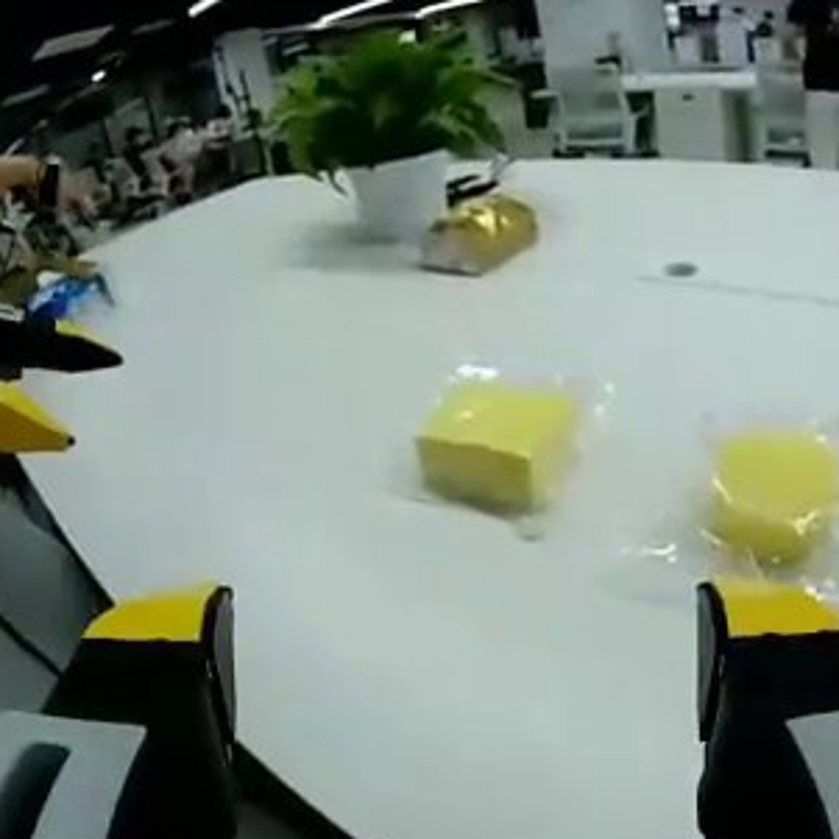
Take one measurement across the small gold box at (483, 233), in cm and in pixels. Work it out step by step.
Physical span ≈ 15.2 cm
Edge pixels: (429, 269), (524, 206)
Span in pixels = √((524 - 429)² + (269 - 206)²) = 114 px
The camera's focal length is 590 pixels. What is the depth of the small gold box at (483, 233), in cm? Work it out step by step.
Distance from the camera = focal length · physical span / span in pixels = 590 · 15.2 / 114 = 78.7 cm
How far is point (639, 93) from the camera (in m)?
3.17
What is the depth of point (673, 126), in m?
3.06
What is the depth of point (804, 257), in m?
0.61
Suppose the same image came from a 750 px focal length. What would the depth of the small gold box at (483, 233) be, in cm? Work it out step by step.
Distance from the camera = focal length · physical span / span in pixels = 750 · 15.2 / 114 = 100.0 cm
